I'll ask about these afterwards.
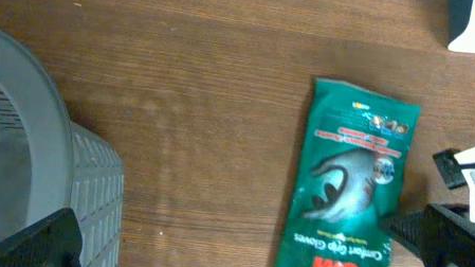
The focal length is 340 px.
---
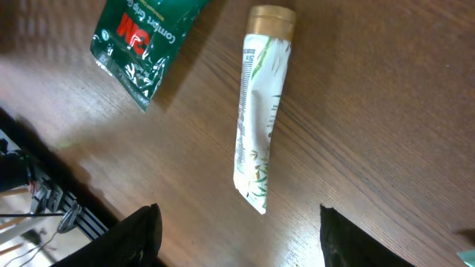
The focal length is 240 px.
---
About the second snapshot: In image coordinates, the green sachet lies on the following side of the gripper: left.
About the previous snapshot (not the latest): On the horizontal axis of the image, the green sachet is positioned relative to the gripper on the right.
